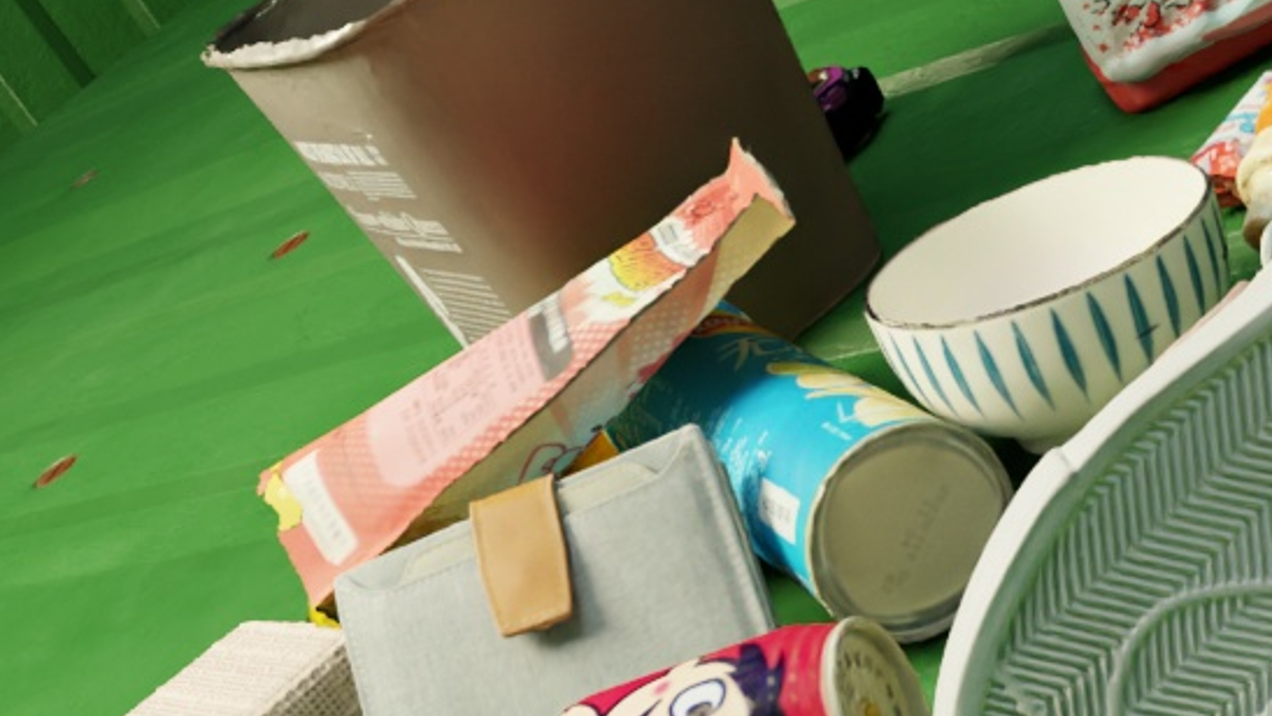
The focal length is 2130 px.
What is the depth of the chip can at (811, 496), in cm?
72.5
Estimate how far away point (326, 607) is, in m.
0.816
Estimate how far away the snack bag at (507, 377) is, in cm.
73.8
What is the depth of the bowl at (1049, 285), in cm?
68.7
